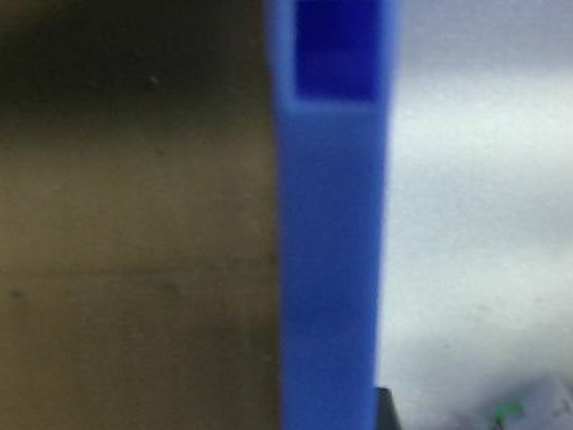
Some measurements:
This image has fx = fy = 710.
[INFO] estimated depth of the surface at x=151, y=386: 302 millimetres.
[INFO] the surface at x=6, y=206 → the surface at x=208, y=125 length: 82 millimetres.
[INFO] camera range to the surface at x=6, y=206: 266 millimetres.
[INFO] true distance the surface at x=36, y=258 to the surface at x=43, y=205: 23 millimetres.
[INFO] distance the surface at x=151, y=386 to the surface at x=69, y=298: 52 millimetres.
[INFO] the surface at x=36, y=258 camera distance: 275 millimetres.
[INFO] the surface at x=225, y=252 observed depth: 284 millimetres.
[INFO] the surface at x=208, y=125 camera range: 265 millimetres.
